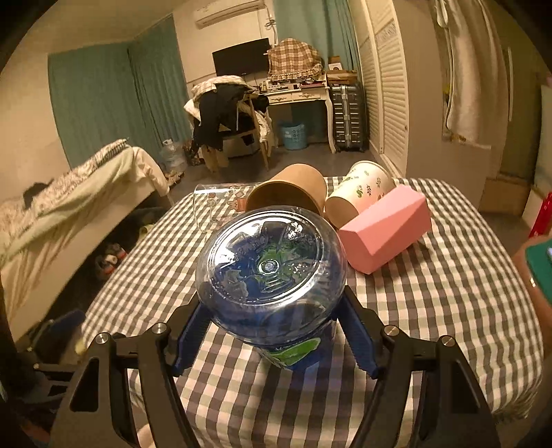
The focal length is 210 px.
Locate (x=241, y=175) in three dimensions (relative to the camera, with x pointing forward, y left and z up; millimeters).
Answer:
(1913, 319, 518)

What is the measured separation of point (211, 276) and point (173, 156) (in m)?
2.721

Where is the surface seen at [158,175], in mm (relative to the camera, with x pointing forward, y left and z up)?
(1346, 854, 407)

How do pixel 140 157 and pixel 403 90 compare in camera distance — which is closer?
pixel 403 90

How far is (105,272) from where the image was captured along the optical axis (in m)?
0.982

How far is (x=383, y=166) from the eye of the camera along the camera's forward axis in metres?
1.509

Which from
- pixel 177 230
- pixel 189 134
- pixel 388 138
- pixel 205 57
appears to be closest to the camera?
pixel 177 230

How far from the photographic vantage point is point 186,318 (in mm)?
79

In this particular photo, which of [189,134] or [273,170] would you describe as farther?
[189,134]

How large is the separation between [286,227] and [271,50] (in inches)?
104.11

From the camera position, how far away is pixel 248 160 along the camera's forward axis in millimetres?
2236

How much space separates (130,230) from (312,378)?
1721mm

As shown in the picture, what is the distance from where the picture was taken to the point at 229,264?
96 mm

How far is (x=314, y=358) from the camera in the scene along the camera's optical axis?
12.2cm

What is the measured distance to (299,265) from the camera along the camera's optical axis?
9.2 cm

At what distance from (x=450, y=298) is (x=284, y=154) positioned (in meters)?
2.259

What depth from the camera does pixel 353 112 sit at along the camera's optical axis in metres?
1.759

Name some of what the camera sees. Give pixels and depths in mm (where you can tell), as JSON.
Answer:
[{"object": "green phone", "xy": [540, 265]}, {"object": "blue plastic bottle", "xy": [272, 272], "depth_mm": 91}, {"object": "pink box", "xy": [386, 227], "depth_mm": 176}, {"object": "brown paper cup", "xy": [288, 187]}, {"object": "printed paper cup", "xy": [359, 193], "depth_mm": 225}]
